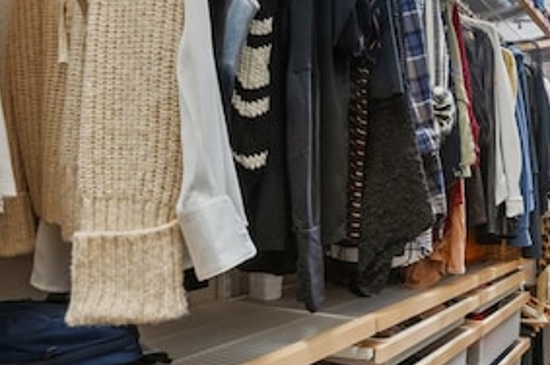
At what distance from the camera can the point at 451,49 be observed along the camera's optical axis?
1.27 metres

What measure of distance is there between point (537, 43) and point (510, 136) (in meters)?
1.25

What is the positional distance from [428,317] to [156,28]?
88 cm

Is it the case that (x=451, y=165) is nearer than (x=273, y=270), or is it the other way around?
(x=273, y=270)

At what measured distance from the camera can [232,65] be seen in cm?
69

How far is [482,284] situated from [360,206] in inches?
28.6

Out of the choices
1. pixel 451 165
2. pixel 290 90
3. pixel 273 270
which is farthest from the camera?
pixel 451 165

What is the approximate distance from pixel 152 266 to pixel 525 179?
4.33 feet

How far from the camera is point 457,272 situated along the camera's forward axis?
4.01ft

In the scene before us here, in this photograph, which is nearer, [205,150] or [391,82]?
[205,150]

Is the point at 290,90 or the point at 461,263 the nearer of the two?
the point at 290,90

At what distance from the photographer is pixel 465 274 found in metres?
1.38

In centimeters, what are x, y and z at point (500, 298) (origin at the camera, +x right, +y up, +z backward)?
(74, -38, -156)

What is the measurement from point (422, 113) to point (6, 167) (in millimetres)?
700

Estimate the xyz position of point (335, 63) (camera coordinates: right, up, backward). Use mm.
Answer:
(108, 198, -874)

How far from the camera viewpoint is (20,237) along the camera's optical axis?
2.48 feet

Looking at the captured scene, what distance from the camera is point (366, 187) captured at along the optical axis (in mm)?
941

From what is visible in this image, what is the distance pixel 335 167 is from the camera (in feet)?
2.78

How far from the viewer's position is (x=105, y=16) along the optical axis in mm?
557

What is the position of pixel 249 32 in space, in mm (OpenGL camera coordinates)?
(-27, 207, -752)

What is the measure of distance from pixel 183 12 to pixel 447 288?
3.07ft

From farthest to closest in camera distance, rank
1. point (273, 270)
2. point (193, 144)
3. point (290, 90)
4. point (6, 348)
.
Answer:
point (273, 270) → point (290, 90) → point (6, 348) → point (193, 144)

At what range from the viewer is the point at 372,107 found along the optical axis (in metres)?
0.95
